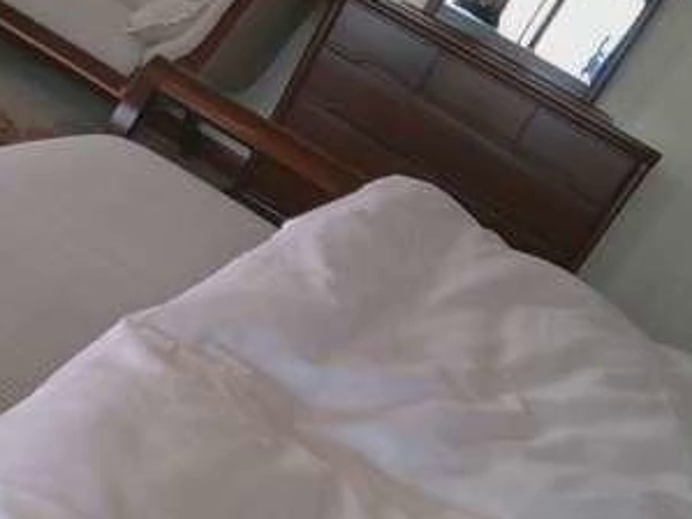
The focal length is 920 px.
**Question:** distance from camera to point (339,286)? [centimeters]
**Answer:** approx. 84.8 cm

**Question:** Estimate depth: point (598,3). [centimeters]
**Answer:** approx. 343.7 cm

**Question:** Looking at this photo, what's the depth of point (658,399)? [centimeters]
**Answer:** approx. 113.3 cm

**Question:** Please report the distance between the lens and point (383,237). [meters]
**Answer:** approx. 1.115 m

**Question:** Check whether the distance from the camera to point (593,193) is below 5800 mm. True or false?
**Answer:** true

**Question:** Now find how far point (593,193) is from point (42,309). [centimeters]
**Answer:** approx. 245.1 cm

